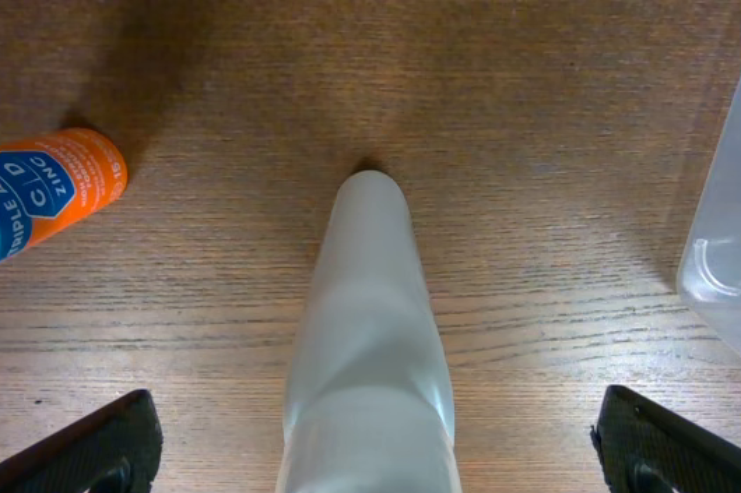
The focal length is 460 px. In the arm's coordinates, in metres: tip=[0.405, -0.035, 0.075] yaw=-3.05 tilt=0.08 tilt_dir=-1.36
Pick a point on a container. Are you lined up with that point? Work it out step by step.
Container: pixel (16, 189)
Spot straight below the gripper: (382, 259)
Error right in the picture ≈ -0.092 m
Error up in the picture ≈ 0.039 m
Picture right, in the arm's axes = (cos(yaw), sin(yaw)) = (cos(-3.05), sin(-3.05)) = (-0.996, -0.091)
Picture up, in the arm's axes = (-sin(yaw), cos(yaw)) = (0.091, -0.996)
Move = error right × picture right + error up × picture up = -0.092 × (-0.996, -0.091) + 0.039 × (0.091, -0.996) = (0.095, -0.030) m
New position = tip + move = (0.405, -0.035) + (0.095, -0.030) = (0.500, -0.065) m
Length of the move = √(0.095² + (-0.030)²) = 0.100 m
Lined up (within 0.02 m)? 0.100 ≥ 0.02, so no
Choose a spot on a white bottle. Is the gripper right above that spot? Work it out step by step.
White bottle: pixel (371, 391)
Spot straight below the gripper: (382, 259)
Error right in the picture ≈ -0.001 m
Error up in the picture ≈ 0.018 m, after correcting for the viewing angle (in raw pixels, the point is below the landing spot)
Picture right, in the arm's axes = (cos(yaw), sin(yaw)) = (cos(-3.05), sin(-3.05)) = (-0.996, -0.091)
Picture up, in the arm's axes = (-sin(yaw), cos(yaw)) = (0.091, -0.996)
Move = error right × picture right + error up × picture up = -0.001 × (-0.996, -0.091) + 0.018 × (0.091, -0.996) = (0.003, -0.018) m
New position = tip + move = (0.405, -0.035) + (0.003, -0.018) = (0.408, -0.053) m
Length of the move = √(0.003² + (-0.018)²) = 0.018 m
Lined up (within 0.02 m)? 0.018 < 0.02, so yes
